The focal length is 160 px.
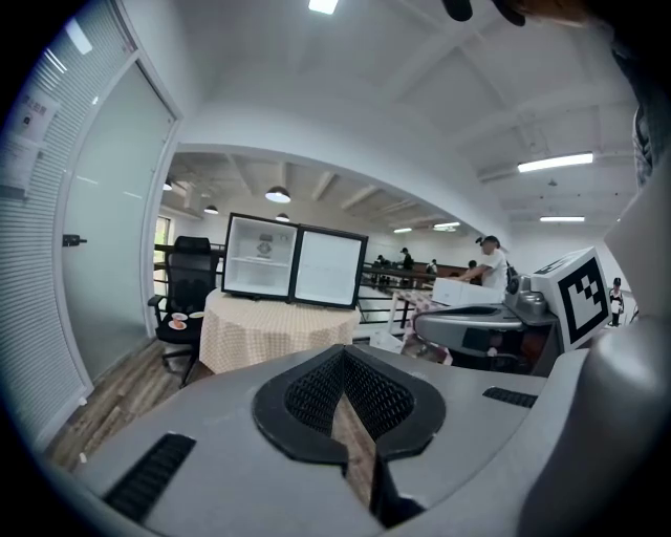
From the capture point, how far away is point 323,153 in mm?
1600

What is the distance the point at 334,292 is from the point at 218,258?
1.31 metres

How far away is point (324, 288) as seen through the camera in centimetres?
91.3

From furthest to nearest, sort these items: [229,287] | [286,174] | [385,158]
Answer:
[286,174] > [385,158] > [229,287]

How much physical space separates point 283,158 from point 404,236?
18.039 feet

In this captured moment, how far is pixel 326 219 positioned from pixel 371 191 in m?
1.82

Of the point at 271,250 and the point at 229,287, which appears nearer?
the point at 229,287

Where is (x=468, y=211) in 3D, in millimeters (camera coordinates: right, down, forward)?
(2611, -1159, 2614)

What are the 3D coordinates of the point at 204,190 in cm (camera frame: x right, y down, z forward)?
(-406.4, -234.6, 363.6)

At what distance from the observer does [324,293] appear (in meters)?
0.91

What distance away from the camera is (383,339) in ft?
5.62

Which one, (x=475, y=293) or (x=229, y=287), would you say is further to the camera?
(x=475, y=293)

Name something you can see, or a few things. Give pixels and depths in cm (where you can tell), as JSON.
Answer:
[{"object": "black chair", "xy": [190, 278]}, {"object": "checked cloth", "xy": [262, 325], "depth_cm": 61.6}, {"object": "fridge", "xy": [260, 258]}]

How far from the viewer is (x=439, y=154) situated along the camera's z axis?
7.346 feet

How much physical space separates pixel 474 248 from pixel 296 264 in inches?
232.50

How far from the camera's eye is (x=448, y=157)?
2.33 meters

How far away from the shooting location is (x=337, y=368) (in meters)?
0.09

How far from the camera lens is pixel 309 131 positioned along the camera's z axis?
1.51 m
